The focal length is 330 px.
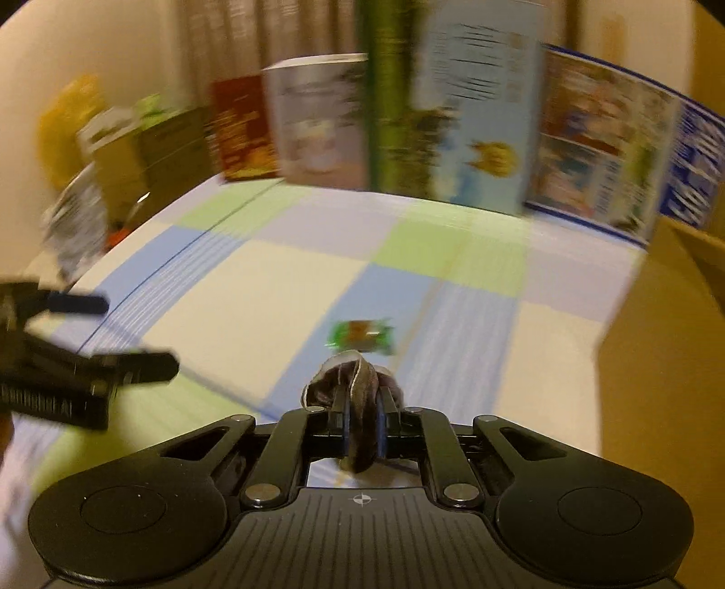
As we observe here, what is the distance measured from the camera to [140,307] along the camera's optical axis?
0.970 ft

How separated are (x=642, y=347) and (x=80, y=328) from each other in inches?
19.35

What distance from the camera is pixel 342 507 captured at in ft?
0.177

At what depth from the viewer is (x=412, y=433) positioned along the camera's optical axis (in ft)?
0.301

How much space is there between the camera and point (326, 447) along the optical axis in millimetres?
90

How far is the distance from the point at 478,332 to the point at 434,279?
2.81 inches

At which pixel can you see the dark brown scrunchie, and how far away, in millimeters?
(356, 394), 128 millimeters

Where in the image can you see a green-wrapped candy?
[361,336]

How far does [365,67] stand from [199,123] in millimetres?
1062

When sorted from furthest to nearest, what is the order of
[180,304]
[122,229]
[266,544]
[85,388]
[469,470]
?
1. [122,229]
2. [180,304]
3. [85,388]
4. [469,470]
5. [266,544]

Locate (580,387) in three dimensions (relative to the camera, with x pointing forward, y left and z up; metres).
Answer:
(0.210, -0.164, -0.056)

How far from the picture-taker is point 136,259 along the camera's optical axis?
14.20 inches

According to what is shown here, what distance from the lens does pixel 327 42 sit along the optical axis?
40.51 inches

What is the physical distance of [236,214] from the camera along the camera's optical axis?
41.7 centimetres

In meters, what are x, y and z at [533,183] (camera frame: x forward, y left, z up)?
(0.380, -0.227, 0.170)

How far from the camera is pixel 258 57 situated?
1.112 meters

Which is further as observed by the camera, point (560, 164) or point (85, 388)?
point (560, 164)

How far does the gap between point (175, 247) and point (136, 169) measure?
0.769 meters

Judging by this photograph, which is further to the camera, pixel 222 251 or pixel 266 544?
pixel 222 251

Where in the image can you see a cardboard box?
[657, 363]
